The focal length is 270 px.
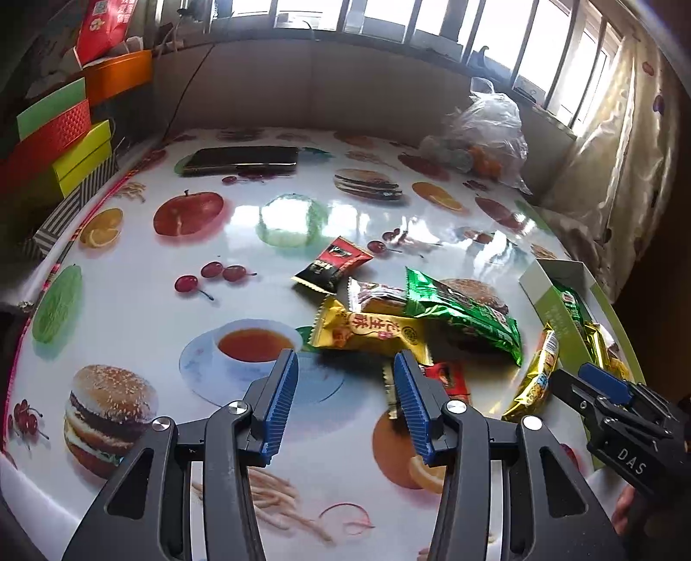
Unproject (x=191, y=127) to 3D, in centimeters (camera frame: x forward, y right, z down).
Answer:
(40.8, -31.4, -33.6)

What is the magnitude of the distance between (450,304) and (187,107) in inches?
22.81

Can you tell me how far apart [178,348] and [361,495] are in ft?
0.490

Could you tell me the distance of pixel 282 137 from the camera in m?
0.406

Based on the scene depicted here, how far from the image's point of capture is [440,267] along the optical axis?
248 millimetres

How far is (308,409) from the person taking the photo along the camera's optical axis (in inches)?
5.80

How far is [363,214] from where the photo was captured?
28.4 cm

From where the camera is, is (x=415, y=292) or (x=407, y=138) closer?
(x=415, y=292)

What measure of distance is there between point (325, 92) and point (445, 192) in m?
0.315

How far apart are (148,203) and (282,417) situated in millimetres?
304

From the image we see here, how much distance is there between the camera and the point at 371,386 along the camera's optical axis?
0.163 metres

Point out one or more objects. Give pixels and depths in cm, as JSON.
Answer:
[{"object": "small red packet", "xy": [449, 377], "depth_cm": 16.5}, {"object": "long green packet", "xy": [461, 311], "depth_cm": 18.2}, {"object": "red-black packet", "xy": [332, 264], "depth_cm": 20.6}, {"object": "dark phone", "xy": [242, 159], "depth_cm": 31.5}, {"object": "yellow packet", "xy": [372, 332], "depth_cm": 16.8}]

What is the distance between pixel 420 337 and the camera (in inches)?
7.11

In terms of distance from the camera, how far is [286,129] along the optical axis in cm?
43.9

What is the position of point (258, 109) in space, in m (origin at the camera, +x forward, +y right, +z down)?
(0.422, -0.171, -0.361)

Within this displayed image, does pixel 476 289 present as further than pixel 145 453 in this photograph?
Yes

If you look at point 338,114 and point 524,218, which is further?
point 338,114

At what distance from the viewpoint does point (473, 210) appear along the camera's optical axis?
13.69 inches
